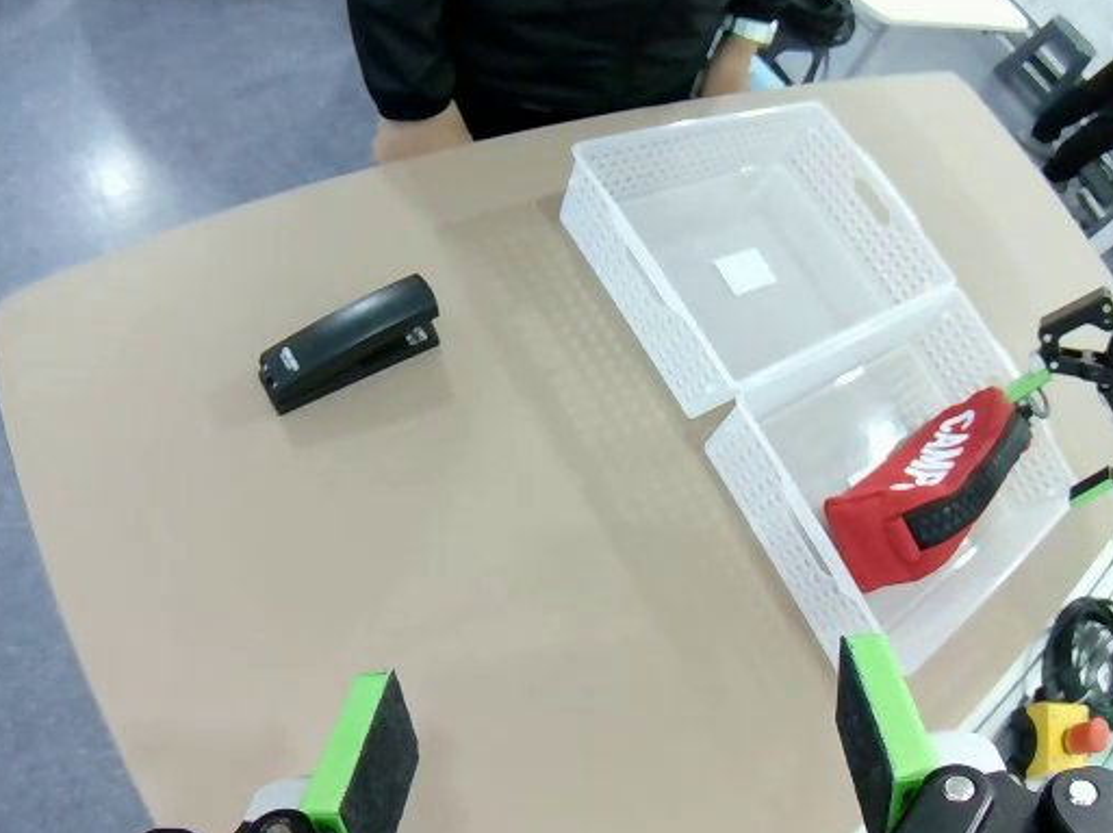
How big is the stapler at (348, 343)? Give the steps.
True span: about 11.9 cm
Edges: (261, 383), (437, 304)
Apparent span = sqrt((437 - 261)^2 + (383 - 304)^2) = 193 px
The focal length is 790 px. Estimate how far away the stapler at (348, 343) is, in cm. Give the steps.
Distance from the camera = focal length * true span / apparent span = 790 * 11.9 / 193 = 48.7 cm
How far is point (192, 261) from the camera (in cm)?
49.8
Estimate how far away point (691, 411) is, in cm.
55.9
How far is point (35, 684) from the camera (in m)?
1.094
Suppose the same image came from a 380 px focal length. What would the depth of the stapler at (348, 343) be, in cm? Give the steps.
Distance from the camera = focal length * true span / apparent span = 380 * 11.9 / 193 = 23.4 cm
